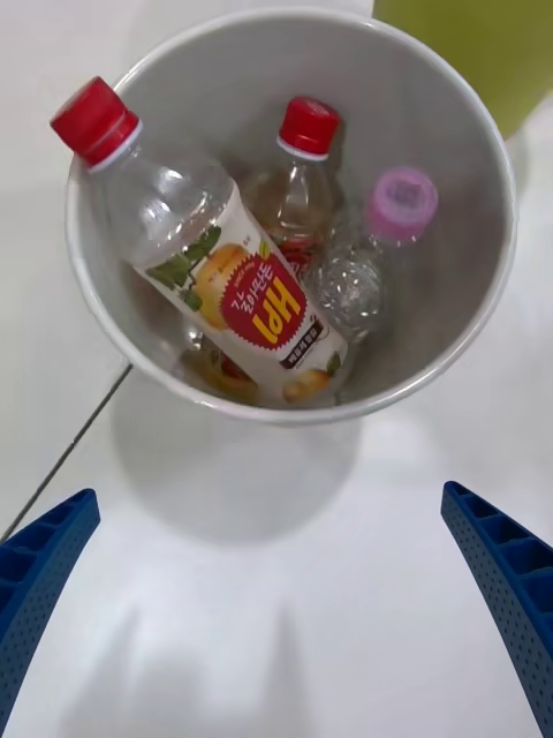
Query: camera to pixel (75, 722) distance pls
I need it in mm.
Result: approx. 378 millimetres
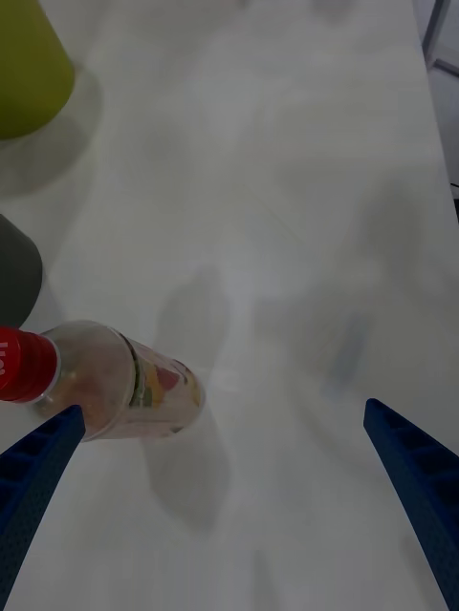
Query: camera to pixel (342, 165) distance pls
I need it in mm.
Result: approx. 378 millimetres
